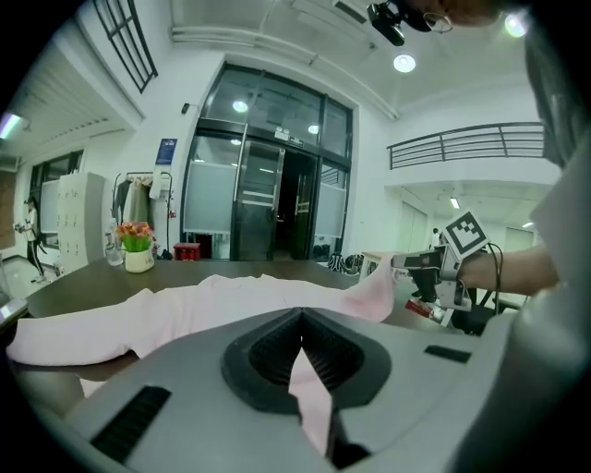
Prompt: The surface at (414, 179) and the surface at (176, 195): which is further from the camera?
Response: The surface at (414, 179).

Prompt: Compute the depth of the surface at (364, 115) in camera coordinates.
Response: 2.88 m.

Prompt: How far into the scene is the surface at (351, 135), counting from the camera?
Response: 3.11 m.

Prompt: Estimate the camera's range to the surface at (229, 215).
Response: 2.38 m.

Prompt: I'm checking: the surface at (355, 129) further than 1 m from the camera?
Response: Yes.

